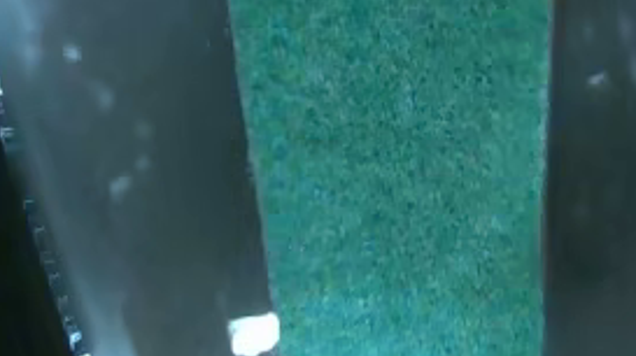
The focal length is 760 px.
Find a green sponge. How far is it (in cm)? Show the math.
Location: (387, 15)
Endpoints: (252, 160), (543, 141)
Size in the image = √((543 - 252)² + (160 - 141)²) = 292 px
True size ≈ 5.3 cm
Distance = focal length · true size / size in the image = 760 · 5.3 / 292 = 13.8 cm
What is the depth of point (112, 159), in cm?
17.5
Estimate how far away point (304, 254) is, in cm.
14.8
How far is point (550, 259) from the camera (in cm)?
18.1
